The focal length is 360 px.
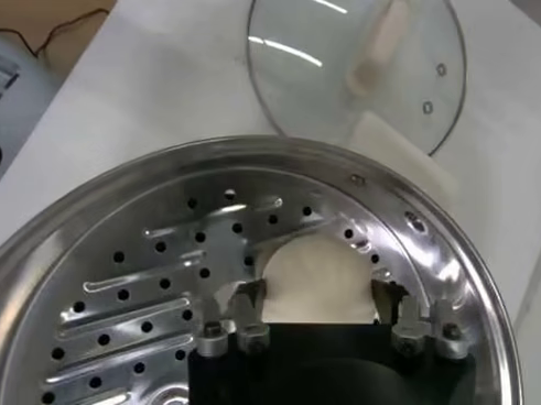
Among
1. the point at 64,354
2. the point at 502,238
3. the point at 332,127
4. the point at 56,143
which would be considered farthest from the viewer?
the point at 502,238

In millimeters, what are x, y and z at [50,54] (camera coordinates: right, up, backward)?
(-609, 411, -1056)

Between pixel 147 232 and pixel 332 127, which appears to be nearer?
pixel 147 232

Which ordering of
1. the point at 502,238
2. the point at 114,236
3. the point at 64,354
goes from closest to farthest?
the point at 64,354
the point at 114,236
the point at 502,238

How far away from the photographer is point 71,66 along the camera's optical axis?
3.487 ft

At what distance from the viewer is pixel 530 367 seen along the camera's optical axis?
41.3 centimetres

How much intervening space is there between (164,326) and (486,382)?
200 millimetres

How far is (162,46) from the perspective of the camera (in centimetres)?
38.4

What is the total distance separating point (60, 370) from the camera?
0.226 m

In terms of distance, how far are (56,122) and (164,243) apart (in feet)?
0.695

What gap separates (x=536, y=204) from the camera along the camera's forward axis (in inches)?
18.21

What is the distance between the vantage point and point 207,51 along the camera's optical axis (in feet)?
1.286

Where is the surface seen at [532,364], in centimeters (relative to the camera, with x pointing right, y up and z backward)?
(32.2, -20.0, -41.2)

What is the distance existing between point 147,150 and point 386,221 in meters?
0.255

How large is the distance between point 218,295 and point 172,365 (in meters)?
0.052

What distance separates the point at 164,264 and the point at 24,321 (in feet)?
0.299

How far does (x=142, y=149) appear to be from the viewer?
377 mm

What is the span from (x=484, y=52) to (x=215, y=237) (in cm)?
44.2

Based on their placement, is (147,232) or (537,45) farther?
(537,45)

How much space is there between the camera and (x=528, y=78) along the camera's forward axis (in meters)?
0.467

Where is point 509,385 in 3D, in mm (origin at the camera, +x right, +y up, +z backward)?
(138, -106, -195)

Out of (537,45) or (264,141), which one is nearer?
(264,141)

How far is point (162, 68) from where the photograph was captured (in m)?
0.383
